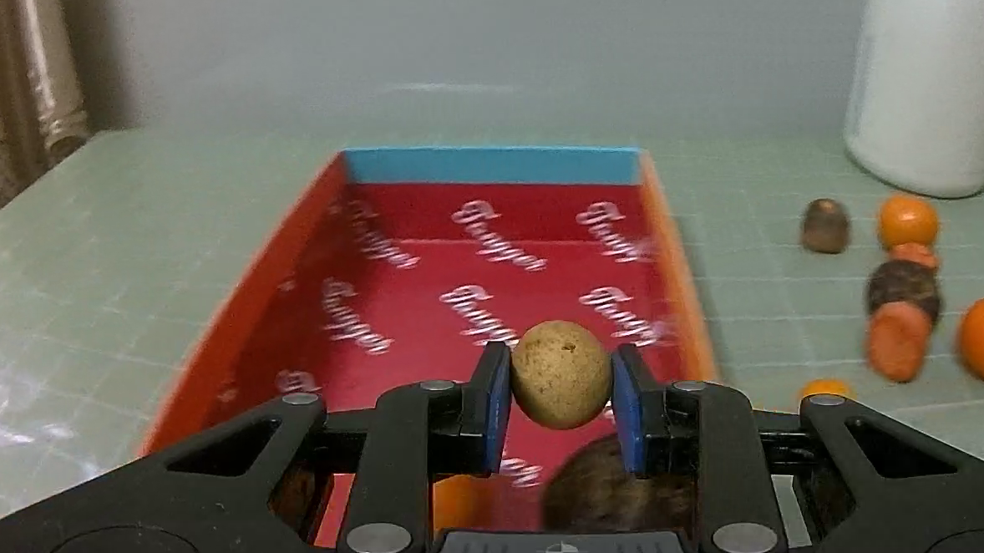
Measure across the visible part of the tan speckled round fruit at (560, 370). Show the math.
Physical size ≈ 2.4 cm
Opposite edges: (559, 320), (563, 429)
Apparent size = √((563 − 559)² + (429 − 320)²) = 109 px
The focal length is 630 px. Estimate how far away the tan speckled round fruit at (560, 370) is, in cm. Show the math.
Distance from the camera = focal length × physical size ÷ apparent size = 630 × 2.4 ÷ 109 = 13.9 cm
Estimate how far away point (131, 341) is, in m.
0.264
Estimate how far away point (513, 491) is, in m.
0.207
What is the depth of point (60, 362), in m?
0.241
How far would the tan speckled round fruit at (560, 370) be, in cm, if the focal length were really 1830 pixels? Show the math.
Distance from the camera = focal length × physical size ÷ apparent size = 1830 × 2.4 ÷ 109 = 40.3 cm
